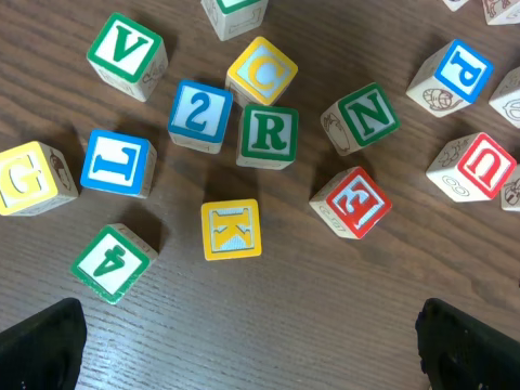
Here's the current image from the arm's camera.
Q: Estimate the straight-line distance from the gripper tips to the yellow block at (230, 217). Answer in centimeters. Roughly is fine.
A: 9 cm.
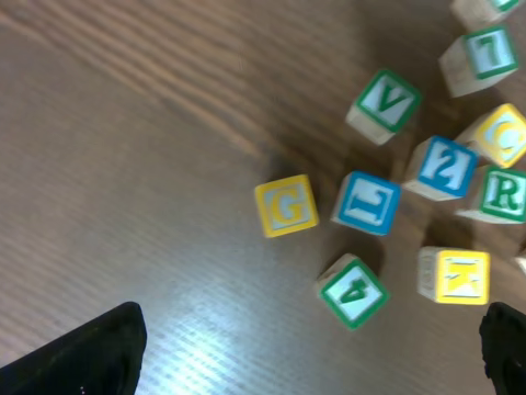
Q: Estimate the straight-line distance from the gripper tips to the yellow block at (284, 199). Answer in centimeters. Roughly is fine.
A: 11 cm.
